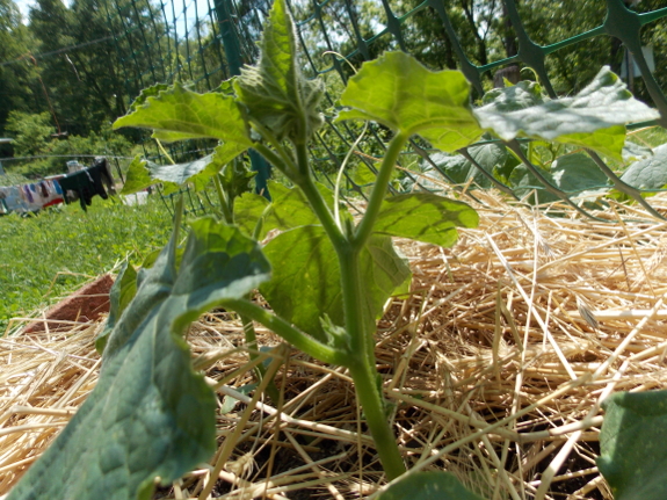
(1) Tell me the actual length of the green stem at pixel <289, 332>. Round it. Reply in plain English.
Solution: I'd say 2 inches.
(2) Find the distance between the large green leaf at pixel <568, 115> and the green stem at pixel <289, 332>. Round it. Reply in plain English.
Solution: Looks like 6 inches.
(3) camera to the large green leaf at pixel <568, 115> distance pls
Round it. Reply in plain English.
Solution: 11 inches, roughly.
